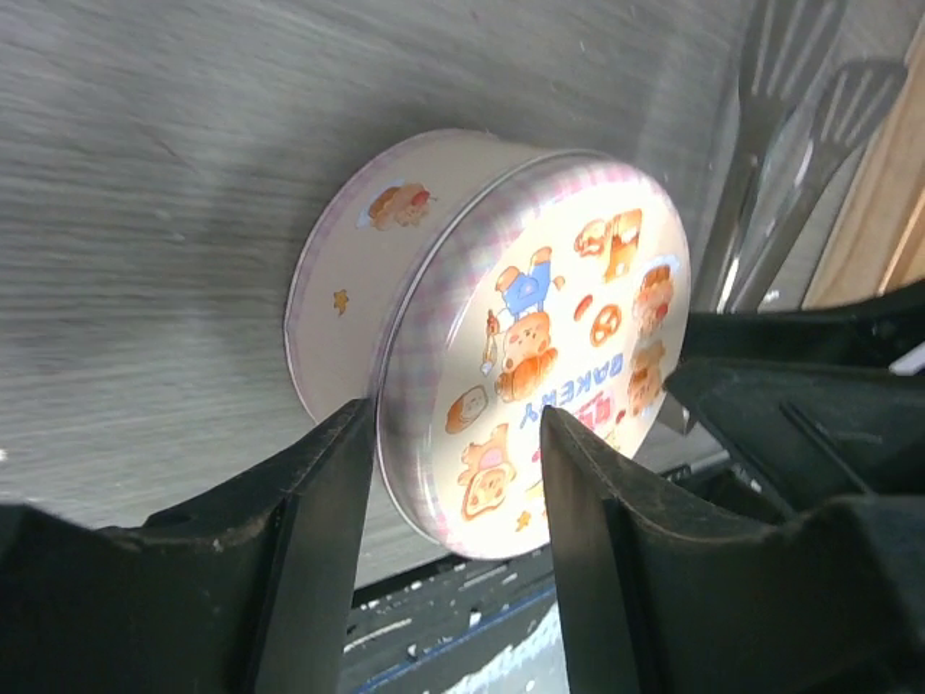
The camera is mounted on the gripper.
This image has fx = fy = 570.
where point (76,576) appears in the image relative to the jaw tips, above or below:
below
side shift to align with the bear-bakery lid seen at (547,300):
right: 1.0 inches
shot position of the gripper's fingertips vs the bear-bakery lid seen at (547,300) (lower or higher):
lower
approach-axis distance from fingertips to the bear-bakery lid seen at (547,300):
1.1 inches
